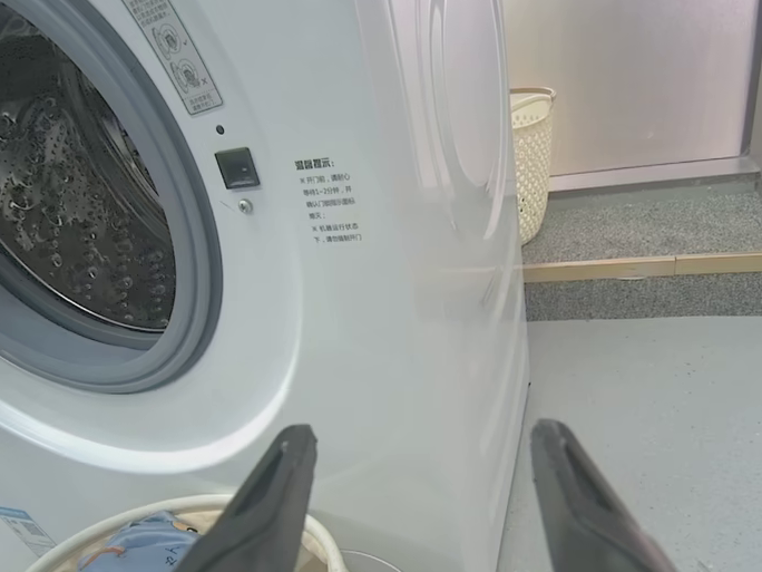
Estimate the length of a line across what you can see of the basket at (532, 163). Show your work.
Actual span ≈ 25.6 cm
Edge pixels: (532, 88), (532, 238)
Apparent span = 238 − 88 = 150 px
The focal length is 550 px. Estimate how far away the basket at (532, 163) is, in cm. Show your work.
Depth = focal length × actual span / apparent span = 550 × 25.6 / 150 = 93.9 cm
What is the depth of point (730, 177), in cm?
113.0
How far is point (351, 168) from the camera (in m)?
0.289
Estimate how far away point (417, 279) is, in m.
0.331
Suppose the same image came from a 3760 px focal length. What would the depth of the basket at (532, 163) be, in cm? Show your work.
Depth = focal length × actual span / apparent span = 3760 × 25.6 / 150 = 641.7 cm
